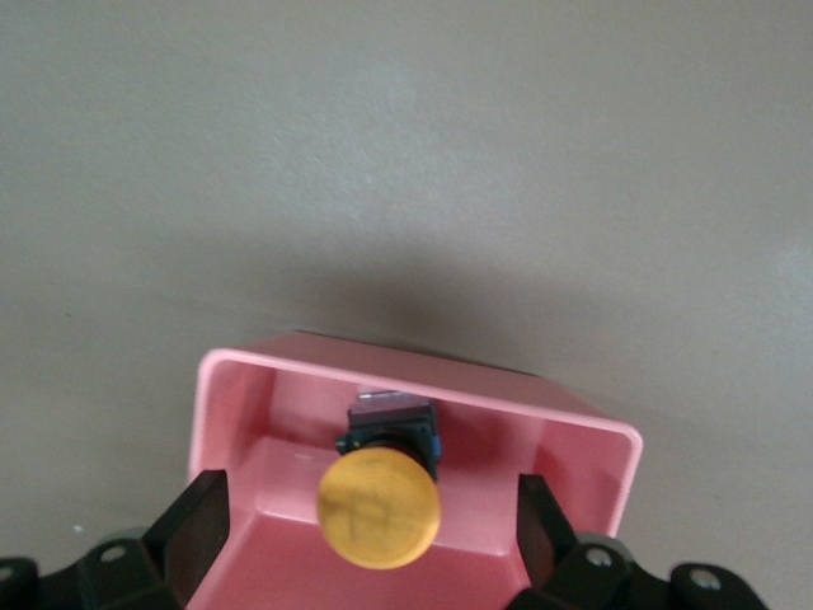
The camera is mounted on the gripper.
Question: Is the pink bin near (x=229, y=418) positioned to the left of the end effector? (Y/N)
Answer: Y

Question: In the camera frame, which vertical direction should the end effector take to move toward the pink bin near (x=229, y=418): up or down?
Answer: up

Question: Seen in the photo, is the yellow button near (x=377, y=508) positioned left or right of the pink bin near (x=229, y=418)?
Answer: right

